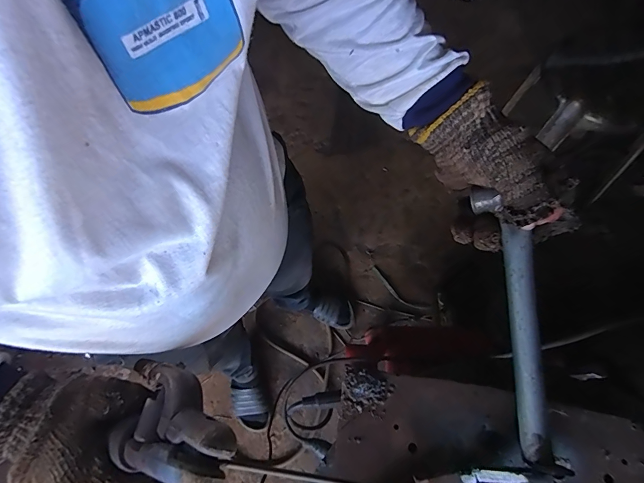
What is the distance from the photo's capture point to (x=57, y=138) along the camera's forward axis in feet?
0.514

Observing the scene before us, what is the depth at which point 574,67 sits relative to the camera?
1.010 meters

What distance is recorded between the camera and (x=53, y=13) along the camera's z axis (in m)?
0.138

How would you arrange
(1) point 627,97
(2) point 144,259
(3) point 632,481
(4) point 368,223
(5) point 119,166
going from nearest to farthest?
(5) point 119,166 < (2) point 144,259 < (3) point 632,481 < (1) point 627,97 < (4) point 368,223

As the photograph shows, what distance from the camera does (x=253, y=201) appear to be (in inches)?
11.16

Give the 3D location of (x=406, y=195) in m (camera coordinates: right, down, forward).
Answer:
(0.309, -0.166, 1.367)

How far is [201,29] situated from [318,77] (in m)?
1.439

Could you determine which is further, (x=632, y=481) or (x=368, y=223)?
(x=368, y=223)

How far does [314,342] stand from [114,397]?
3.042 ft

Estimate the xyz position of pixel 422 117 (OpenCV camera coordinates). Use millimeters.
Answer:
(96, -120, 362)

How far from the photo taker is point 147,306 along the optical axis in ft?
0.775

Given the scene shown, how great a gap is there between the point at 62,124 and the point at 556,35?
195.5 centimetres

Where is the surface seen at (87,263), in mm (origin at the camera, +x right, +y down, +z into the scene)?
(-121, 11, 193)

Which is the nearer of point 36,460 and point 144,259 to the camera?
point 144,259

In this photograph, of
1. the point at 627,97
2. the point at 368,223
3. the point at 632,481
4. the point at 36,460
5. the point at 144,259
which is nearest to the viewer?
the point at 144,259

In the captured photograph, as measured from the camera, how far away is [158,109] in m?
0.198

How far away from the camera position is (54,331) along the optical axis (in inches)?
9.90

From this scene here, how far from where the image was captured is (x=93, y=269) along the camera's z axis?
198 millimetres

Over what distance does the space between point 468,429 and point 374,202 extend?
1.075m

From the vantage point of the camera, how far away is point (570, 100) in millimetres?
968

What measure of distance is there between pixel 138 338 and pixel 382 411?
220mm

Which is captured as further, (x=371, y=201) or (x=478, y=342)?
(x=371, y=201)
